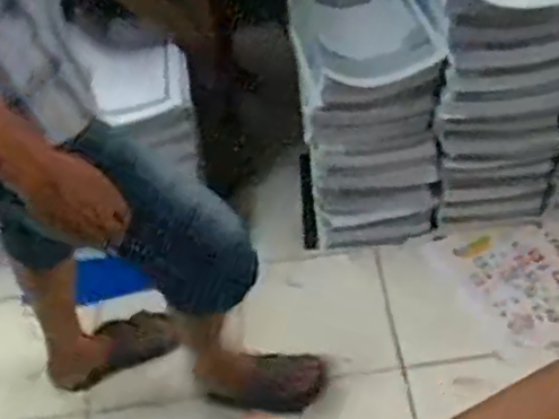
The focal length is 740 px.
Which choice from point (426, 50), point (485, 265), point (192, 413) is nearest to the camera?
point (426, 50)

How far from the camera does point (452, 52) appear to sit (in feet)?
3.972

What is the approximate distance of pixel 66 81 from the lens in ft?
2.614

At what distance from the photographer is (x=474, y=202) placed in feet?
4.954

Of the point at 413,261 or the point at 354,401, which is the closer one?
the point at 354,401

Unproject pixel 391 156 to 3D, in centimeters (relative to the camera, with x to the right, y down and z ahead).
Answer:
(21.6, -10.2, 140.8)

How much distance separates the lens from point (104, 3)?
1.417 m

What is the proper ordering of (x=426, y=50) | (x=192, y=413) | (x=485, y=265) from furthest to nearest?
1. (x=485, y=265)
2. (x=192, y=413)
3. (x=426, y=50)

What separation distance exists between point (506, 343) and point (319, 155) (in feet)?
1.670

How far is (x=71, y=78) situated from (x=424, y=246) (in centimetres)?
96.1

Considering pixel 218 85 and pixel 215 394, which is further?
pixel 218 85

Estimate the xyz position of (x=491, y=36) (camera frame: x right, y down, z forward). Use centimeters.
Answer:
(34.5, -28.1, 117.4)

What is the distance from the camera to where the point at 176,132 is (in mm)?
1349

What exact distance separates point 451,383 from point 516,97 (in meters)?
0.533

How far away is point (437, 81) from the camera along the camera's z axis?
1.273m

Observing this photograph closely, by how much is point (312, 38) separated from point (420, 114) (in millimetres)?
238

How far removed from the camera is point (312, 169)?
4.759 ft

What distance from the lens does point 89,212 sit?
0.816m

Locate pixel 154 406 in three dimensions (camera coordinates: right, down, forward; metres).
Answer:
(-0.239, 0.376, 1.436)

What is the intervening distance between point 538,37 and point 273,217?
0.670 meters

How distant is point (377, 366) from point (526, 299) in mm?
349

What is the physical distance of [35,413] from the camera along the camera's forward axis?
1.417 meters

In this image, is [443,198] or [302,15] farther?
[443,198]
